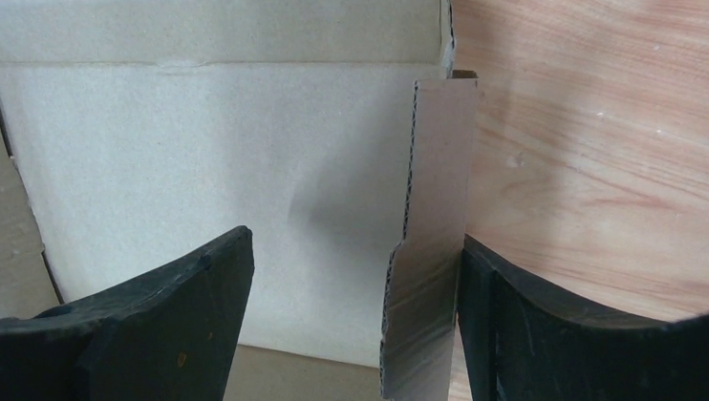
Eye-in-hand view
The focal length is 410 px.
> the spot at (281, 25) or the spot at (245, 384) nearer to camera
the spot at (281, 25)
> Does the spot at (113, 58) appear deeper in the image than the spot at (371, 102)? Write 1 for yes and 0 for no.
1
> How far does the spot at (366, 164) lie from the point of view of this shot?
154 mm
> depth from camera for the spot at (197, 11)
147 mm
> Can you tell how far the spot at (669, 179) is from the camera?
132 mm
